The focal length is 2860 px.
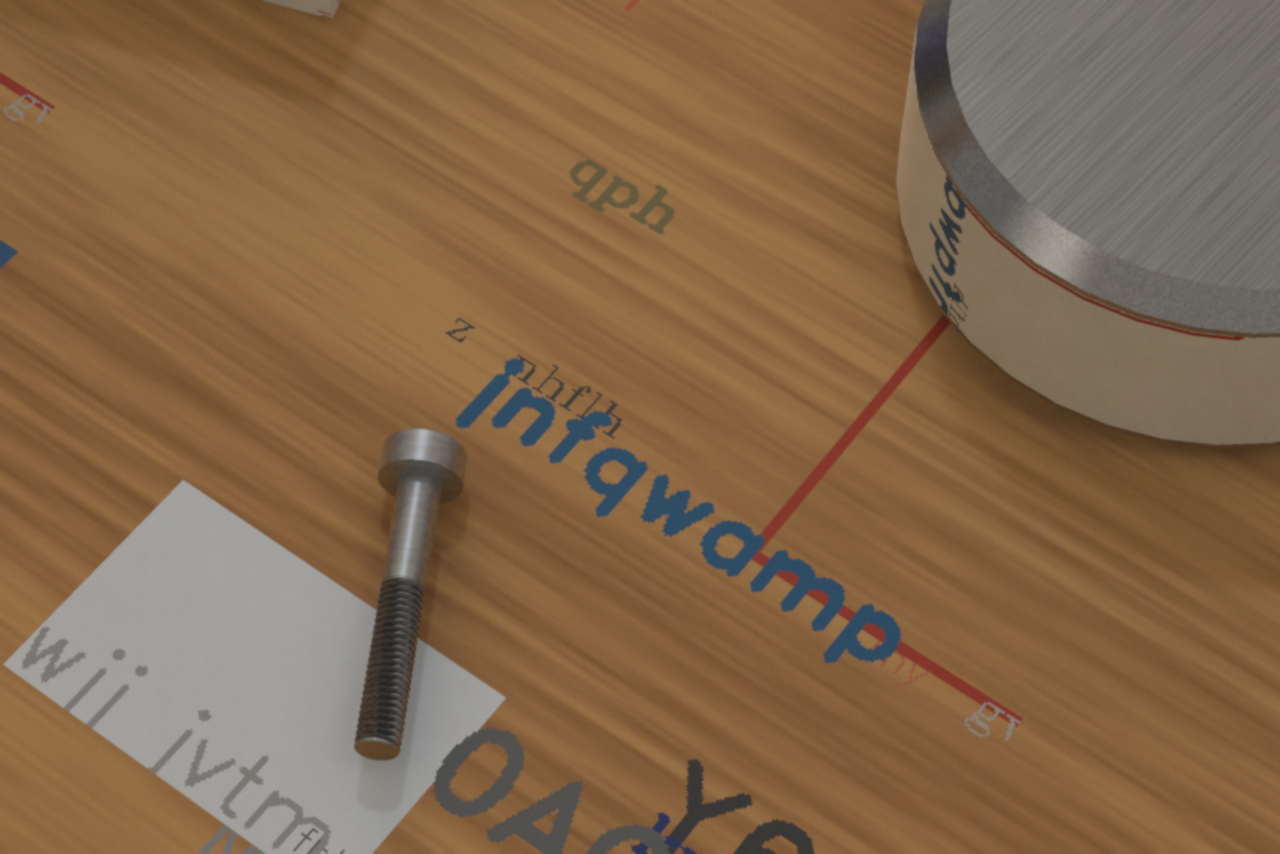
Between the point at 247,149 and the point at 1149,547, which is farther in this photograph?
the point at 247,149

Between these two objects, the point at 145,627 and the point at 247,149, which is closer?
the point at 145,627

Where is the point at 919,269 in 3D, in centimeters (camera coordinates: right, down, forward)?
(3.9, -2.2, 39.8)

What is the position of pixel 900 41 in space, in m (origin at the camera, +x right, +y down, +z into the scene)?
(0.039, -0.058, 0.428)

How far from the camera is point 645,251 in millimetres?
406

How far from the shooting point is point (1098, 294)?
14.36 inches

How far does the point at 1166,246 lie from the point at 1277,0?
4.6cm

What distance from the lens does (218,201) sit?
1.346 ft

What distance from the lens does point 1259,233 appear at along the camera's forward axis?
0.365 meters

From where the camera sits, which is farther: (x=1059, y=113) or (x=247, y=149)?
(x=247, y=149)

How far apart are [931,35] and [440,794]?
0.397ft

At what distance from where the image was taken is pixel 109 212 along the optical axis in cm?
40.9

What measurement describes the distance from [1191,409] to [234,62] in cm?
15.0

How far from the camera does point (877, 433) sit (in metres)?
0.390

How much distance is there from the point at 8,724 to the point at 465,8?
0.132 metres

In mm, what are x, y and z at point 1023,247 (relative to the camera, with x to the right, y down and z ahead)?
(49, -23, 368)

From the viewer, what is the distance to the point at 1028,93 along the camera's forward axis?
14.87 inches

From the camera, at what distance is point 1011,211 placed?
36.9 centimetres

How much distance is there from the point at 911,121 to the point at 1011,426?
44 millimetres

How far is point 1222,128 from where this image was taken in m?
0.375

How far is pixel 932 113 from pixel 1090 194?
25 millimetres
